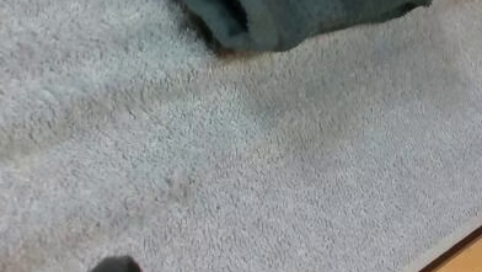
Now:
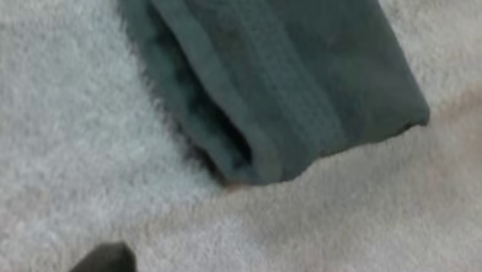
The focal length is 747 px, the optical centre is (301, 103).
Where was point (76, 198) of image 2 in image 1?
[70, 60]
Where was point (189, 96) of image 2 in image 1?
out of view
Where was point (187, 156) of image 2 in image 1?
[183, 26]
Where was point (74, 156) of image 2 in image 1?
[67, 17]
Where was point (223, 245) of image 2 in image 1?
[219, 114]
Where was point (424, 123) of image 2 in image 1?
[427, 5]
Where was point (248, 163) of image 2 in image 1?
[244, 29]
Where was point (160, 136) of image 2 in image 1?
[155, 3]
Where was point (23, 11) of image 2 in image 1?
out of view
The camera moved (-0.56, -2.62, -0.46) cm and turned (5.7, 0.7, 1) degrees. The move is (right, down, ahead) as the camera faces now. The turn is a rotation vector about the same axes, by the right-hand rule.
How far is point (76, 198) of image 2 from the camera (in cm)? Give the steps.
In image 1: (70, 60)
Lens distortion: small
Without the rotation = (70, 60) rotated by (-5.7, -0.7, -1) degrees = (60, 138)
Parallax in y = 138 − 198 = -60 px
Pixels from centre = 138 − 103 = 35 px
Depth = (focal length × move down − pixels from centre × move ahead) / parallax = (747 × (-2.62) − 35 × (-0.46)) / (-60) = (-1957.14 − (-16.1)) / (-60) = -1941.04 / (-60) = 32.4 cm
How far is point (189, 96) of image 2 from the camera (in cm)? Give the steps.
In image 1: out of view, so can't triangulate
Depth ≈ 35.8 cm
